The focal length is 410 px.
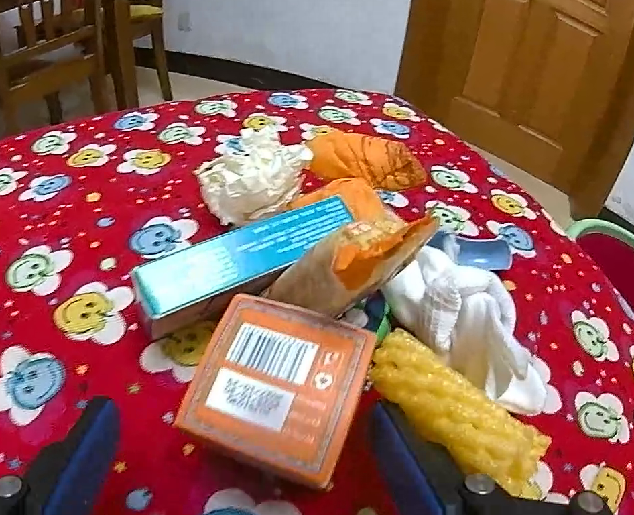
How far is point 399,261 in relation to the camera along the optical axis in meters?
0.110

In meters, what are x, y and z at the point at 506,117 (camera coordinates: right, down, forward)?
(0.854, -0.625, 1.619)

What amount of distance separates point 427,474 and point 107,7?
149.1 centimetres

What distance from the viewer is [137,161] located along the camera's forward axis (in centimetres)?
26.7

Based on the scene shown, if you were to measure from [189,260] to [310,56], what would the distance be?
1.774 m

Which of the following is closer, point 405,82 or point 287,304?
point 287,304

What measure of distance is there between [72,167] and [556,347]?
33.4cm

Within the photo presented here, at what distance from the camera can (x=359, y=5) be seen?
1438 mm

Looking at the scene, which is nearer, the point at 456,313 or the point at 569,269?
the point at 456,313

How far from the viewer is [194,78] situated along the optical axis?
6.327ft

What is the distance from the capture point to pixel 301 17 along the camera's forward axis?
157.3 cm

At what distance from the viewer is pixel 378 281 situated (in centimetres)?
11.0

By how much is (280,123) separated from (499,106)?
5.341 feet

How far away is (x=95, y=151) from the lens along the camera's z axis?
0.276 meters

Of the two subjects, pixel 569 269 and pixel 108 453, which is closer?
pixel 108 453

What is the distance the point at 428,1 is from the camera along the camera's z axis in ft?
4.300

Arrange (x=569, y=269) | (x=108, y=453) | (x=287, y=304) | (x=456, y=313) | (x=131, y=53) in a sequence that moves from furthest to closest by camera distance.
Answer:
1. (x=131, y=53)
2. (x=569, y=269)
3. (x=456, y=313)
4. (x=287, y=304)
5. (x=108, y=453)

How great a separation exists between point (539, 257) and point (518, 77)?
5.373 ft

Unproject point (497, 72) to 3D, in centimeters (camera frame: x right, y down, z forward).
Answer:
(80.1, -79.8, 153.0)

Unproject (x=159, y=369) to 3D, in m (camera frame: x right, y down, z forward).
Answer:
(-0.063, 0.045, 0.154)

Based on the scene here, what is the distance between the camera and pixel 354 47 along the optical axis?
1564mm

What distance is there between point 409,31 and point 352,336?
5.303ft

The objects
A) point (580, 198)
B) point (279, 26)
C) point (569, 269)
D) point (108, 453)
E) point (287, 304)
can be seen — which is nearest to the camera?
point (108, 453)
